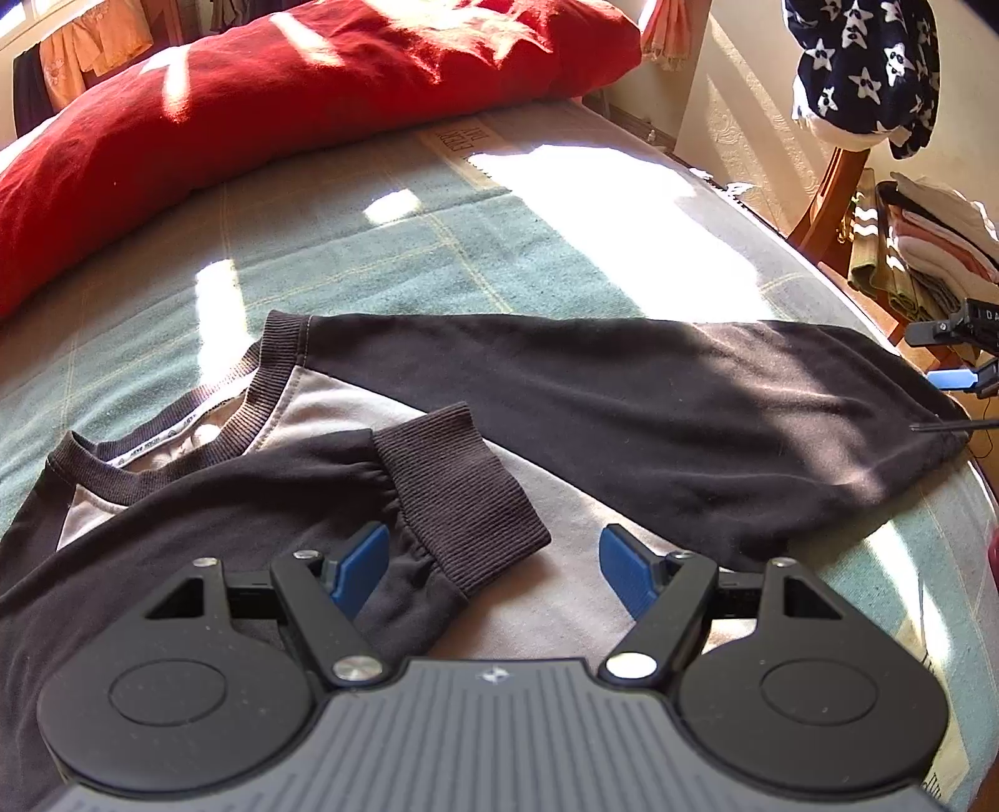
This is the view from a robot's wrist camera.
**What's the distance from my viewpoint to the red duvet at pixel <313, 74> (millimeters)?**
327 millimetres

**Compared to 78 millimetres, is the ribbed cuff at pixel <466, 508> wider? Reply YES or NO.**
NO

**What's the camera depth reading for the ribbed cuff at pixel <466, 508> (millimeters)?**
186 millimetres

